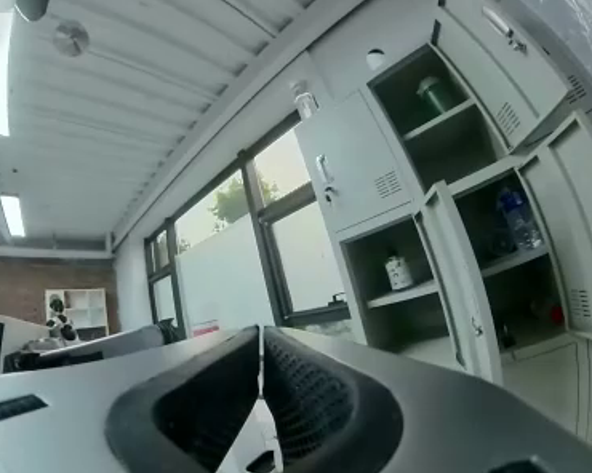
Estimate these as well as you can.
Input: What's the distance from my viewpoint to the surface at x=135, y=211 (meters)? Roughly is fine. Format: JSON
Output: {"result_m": 2.92}
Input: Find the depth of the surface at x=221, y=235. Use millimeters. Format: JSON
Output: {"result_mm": 2382}
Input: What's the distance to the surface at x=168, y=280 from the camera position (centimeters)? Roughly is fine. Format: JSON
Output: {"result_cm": 309}
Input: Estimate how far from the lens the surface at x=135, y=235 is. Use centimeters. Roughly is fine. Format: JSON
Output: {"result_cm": 341}
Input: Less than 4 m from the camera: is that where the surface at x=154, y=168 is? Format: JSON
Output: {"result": true}
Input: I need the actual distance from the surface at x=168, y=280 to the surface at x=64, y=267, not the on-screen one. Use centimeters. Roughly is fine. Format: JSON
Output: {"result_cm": 221}
